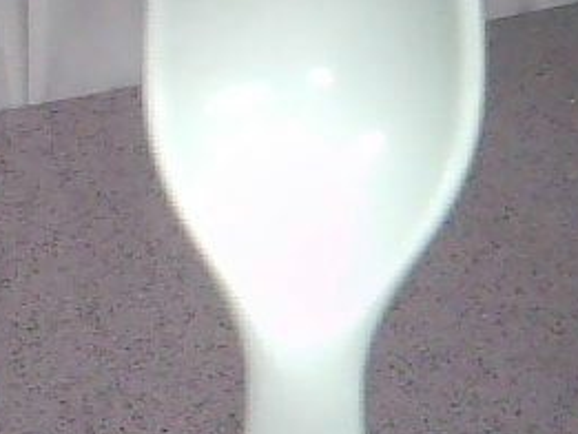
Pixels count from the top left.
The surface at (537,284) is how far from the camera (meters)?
0.717 m
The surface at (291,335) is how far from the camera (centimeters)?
12.4 cm
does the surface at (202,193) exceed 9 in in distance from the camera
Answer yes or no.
no
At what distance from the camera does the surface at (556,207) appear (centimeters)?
77.7 cm
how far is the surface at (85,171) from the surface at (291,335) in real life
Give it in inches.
25.2 in
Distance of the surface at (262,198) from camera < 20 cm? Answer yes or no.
yes
